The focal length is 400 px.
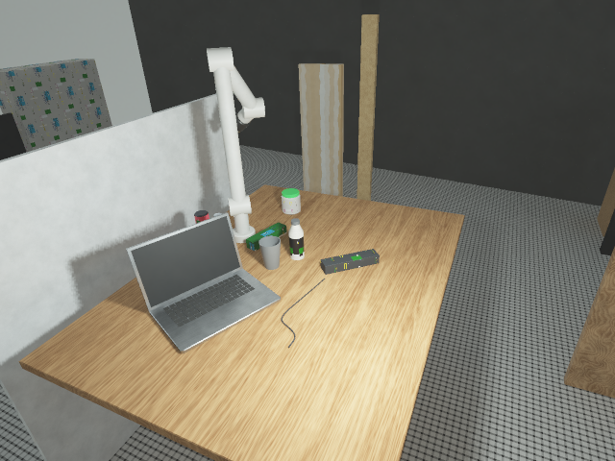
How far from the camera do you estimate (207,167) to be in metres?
1.89

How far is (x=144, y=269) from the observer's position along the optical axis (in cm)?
120.7

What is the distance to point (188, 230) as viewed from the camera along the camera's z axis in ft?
4.20

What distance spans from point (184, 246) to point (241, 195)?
1.105ft

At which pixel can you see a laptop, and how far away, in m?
[197, 282], 1.317 m

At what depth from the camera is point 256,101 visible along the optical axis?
1.53 metres

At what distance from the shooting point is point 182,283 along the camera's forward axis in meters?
1.28

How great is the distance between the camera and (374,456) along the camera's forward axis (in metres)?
0.82

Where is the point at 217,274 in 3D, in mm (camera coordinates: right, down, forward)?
(-302, 147, 1359)

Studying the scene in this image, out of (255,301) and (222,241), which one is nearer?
(255,301)

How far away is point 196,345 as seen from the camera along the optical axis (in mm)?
1106

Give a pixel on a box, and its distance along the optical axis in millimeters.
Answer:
(350, 261), 1393 millimeters

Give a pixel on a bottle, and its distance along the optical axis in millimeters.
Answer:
(296, 240), 1432 millimeters

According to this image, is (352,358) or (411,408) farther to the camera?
(352,358)

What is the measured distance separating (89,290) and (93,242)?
172 millimetres

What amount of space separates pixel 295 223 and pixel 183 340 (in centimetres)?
53.5

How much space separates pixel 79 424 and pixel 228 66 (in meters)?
1.38

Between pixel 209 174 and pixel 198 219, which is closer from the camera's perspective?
pixel 198 219

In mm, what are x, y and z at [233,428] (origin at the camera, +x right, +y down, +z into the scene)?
(-164, 436, 889)

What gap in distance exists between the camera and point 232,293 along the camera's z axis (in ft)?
4.24
